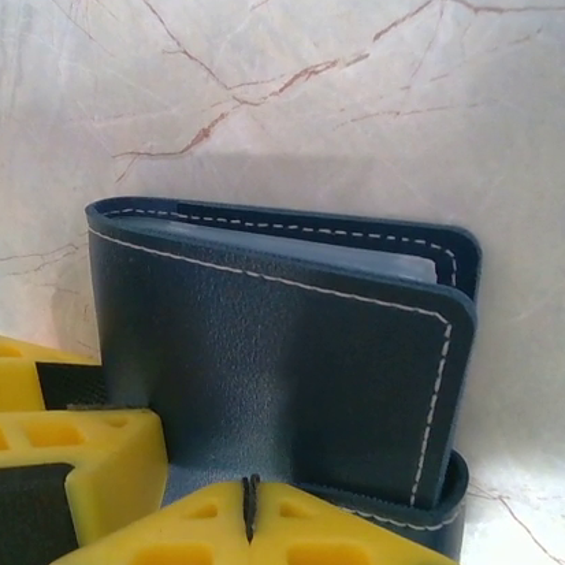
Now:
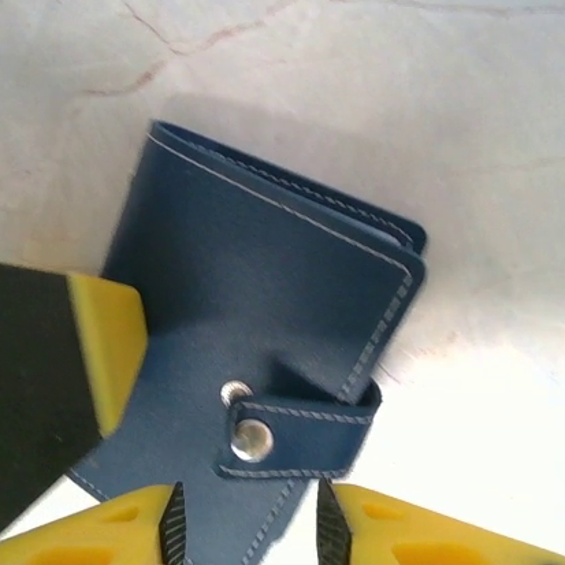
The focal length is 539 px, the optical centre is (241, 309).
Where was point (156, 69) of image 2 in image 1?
[215, 124]
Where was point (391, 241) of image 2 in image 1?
moved
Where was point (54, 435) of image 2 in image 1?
moved
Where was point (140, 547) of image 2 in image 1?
on the gripper
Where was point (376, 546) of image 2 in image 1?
on the gripper
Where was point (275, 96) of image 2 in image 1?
[384, 164]
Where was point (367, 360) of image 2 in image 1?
moved
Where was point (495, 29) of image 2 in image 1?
out of view
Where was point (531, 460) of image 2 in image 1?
out of view
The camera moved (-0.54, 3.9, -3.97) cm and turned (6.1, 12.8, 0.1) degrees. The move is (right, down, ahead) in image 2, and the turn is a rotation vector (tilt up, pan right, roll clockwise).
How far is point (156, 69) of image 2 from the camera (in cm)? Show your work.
Same point in image 1: (215, 124)
Lens distortion: small
Corrected for the turn = (215, 124) rotated by (-6.1, -12.8, -0.1) degrees = (93, 181)
Disparity in y = 181 - 69 = 112 px
Pixels from centre = 181 - 309 = -128 px
Depth = (focal length · move down - pixels from centre · move ahead) / disparity = (539 · 3.9 - (-128) · (-3.97)) / 112 = (2102.1 - 508.16) / 112 = 1593.94 / 112 = 14.2 cm
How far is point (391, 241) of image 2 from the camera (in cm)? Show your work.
Same point in image 1: it moved, so can't triangulate
Depth by eye ≈ 12.2 cm
